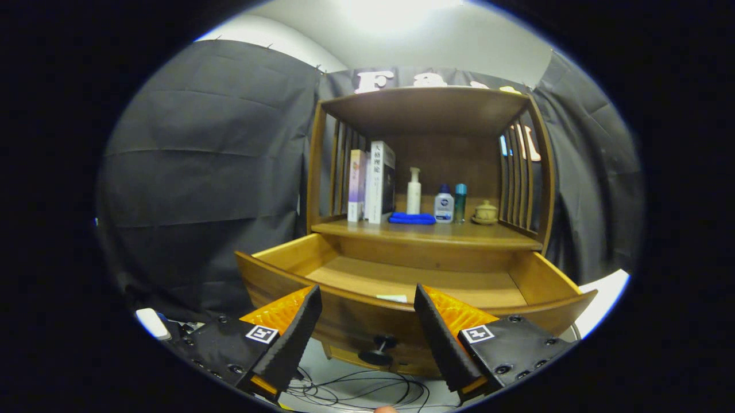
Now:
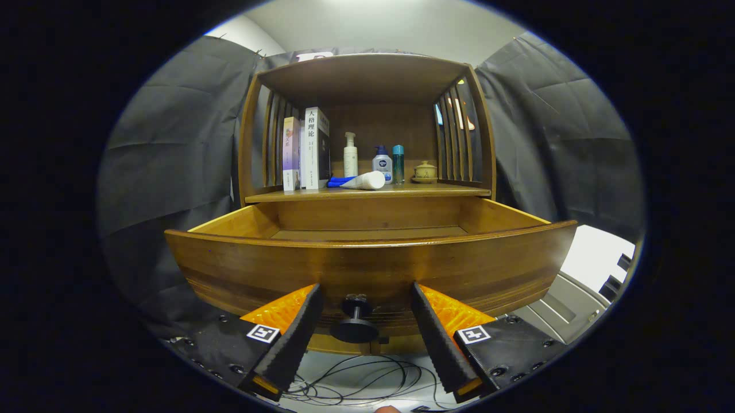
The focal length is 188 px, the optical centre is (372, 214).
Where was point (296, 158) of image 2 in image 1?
[361, 191]
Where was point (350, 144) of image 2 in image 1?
[414, 180]
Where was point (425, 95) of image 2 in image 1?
[489, 128]
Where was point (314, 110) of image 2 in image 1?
[380, 144]
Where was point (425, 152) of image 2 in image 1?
[488, 188]
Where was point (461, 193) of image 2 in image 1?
[513, 247]
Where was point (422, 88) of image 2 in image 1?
[486, 121]
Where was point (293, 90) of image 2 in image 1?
[359, 119]
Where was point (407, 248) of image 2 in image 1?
hidden
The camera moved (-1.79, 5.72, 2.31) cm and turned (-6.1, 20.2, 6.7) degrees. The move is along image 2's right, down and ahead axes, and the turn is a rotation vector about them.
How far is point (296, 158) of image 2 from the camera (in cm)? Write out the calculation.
Match in image 1: (361, 191)
Lens distortion: too large to triangulate
Estimated depth: about 47.5 cm
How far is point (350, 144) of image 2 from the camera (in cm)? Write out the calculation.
Match in image 1: (414, 180)
Lens distortion: too large to triangulate
Estimated depth: about 55.3 cm
